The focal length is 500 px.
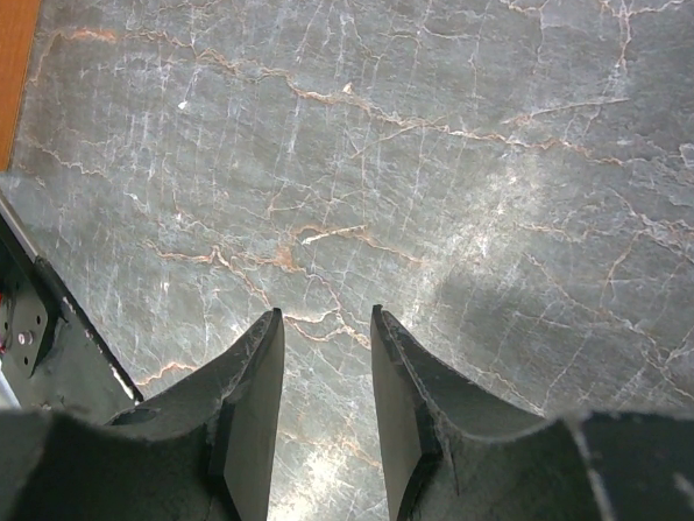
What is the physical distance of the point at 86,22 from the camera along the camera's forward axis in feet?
1.027

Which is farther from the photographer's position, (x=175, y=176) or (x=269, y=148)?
(x=175, y=176)

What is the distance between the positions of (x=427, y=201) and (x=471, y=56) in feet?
0.168

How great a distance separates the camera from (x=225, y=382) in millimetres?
90

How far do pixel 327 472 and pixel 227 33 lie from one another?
0.209 metres

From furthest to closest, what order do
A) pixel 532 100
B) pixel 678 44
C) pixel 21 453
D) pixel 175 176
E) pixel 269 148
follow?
pixel 175 176 > pixel 269 148 > pixel 532 100 > pixel 678 44 > pixel 21 453

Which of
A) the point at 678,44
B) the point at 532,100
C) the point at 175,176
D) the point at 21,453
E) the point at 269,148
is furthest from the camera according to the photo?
the point at 175,176

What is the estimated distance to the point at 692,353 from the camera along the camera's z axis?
0.142 meters

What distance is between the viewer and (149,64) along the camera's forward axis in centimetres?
27.7

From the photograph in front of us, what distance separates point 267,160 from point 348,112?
0.157ft

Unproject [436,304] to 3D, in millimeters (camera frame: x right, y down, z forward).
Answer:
(32, 16, 185)

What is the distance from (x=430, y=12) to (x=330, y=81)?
0.048m

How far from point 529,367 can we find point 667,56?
0.328 feet

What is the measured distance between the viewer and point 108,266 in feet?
1.019

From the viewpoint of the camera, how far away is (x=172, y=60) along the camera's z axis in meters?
0.266

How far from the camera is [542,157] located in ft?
0.533

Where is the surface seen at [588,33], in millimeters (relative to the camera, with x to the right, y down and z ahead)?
(73, -68, 153)

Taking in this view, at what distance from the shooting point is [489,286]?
0.571ft

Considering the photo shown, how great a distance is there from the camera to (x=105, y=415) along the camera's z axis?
318 millimetres

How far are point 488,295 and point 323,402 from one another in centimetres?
8.8

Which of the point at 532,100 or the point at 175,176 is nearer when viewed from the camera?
the point at 532,100

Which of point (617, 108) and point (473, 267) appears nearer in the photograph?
point (617, 108)

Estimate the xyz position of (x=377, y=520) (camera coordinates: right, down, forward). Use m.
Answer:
(0.012, 0.106, 0.204)
